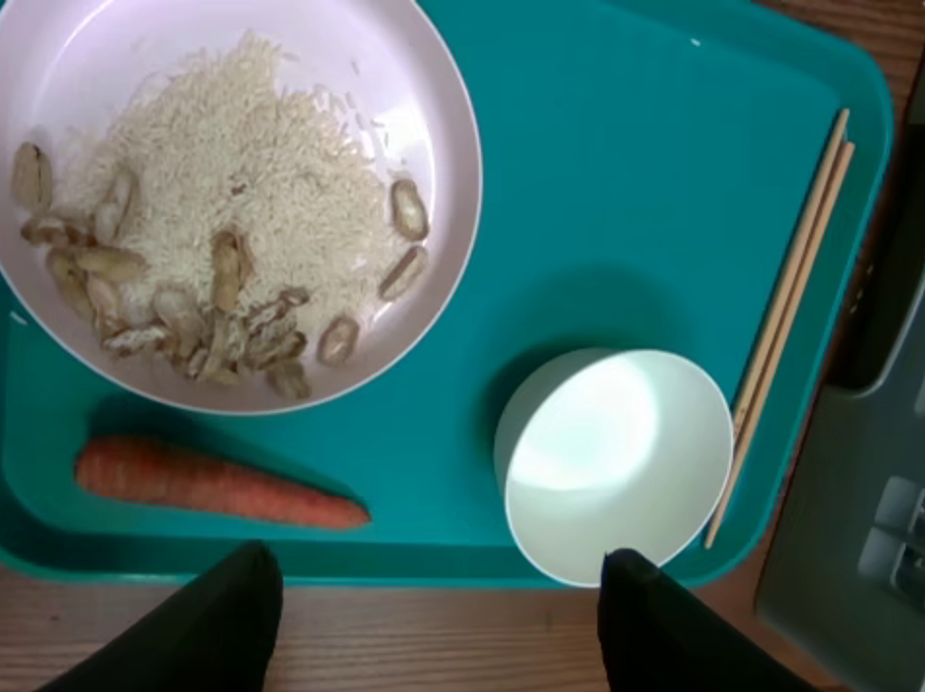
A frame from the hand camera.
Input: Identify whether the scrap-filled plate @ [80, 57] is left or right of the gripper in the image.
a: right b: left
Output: b
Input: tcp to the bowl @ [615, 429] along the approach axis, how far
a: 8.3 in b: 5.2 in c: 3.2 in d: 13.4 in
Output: a
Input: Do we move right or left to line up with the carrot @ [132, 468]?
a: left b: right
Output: a
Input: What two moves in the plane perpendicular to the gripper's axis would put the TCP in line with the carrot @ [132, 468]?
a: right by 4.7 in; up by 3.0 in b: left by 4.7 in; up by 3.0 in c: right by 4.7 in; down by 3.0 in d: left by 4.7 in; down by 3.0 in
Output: d
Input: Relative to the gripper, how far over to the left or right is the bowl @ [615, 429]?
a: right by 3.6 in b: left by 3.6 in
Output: a
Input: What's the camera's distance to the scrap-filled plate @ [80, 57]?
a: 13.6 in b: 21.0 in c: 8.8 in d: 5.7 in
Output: c
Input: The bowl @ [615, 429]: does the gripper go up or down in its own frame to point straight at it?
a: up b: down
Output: b
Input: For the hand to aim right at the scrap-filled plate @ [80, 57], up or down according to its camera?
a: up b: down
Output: a
